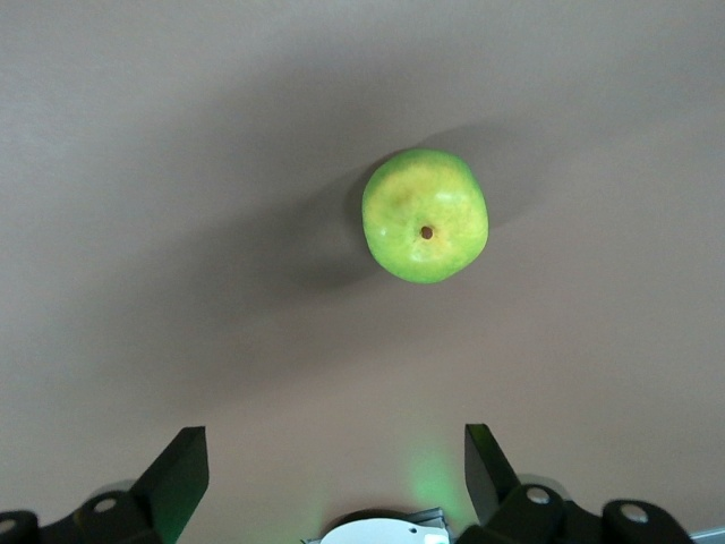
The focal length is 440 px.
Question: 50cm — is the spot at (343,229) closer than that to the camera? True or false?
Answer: True

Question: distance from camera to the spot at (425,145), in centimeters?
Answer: Around 29.2cm.

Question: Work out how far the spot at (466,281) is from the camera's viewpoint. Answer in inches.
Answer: Roughly 13.8in from the viewpoint.

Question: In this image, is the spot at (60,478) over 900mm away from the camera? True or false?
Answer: False

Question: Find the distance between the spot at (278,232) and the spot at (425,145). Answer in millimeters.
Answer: 122mm or so.

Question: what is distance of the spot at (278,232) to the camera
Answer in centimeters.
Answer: Estimated at 32.3cm.

